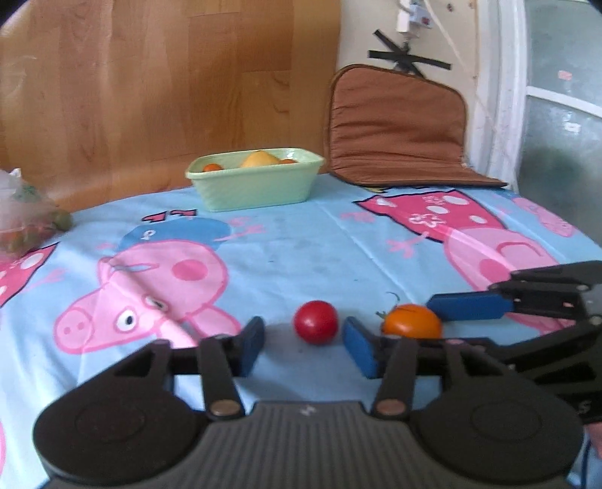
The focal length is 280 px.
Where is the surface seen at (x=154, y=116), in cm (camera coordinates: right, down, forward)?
(-26.9, -24.9, 38.8)

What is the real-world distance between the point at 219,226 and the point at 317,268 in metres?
0.129

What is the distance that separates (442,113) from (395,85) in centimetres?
14.5

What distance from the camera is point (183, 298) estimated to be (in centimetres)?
18.7

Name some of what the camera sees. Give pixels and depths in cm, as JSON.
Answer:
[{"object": "small red fruit", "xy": [315, 322], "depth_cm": 14.6}, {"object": "pale green bowl", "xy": [256, 188], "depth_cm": 31.4}, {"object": "brown seat cushion", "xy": [399, 128], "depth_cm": 51.8}]

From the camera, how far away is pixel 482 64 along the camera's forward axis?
480 mm

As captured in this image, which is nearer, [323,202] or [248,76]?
[323,202]

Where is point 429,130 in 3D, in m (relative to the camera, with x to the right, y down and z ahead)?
(0.271, -0.287, 0.539)

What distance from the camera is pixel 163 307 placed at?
0.174 meters

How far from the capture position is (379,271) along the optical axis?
0.217 m

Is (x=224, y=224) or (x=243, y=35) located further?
(x=243, y=35)

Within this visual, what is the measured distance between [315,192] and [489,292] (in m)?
0.286

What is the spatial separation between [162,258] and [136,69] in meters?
0.373

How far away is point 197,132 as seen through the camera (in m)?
0.434

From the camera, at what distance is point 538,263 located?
8.98 inches

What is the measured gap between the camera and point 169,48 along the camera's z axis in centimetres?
32.5

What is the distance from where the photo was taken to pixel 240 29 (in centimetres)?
34.0

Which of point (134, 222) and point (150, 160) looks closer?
point (134, 222)
